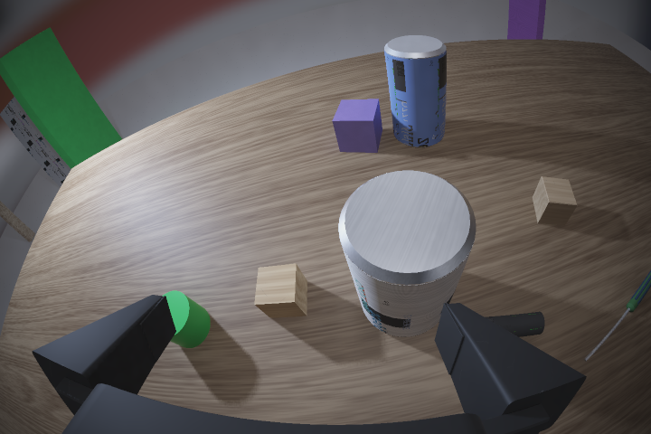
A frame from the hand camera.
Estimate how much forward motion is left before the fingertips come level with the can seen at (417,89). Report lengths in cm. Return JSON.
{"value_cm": 21.7}

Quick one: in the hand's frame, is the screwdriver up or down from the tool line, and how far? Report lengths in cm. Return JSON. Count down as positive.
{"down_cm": 5.5}

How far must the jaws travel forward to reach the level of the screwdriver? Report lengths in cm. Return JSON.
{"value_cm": 4.4}

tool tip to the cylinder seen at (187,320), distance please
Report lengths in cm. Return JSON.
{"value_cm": 17.4}

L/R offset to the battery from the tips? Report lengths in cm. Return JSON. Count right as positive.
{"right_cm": 15.4}

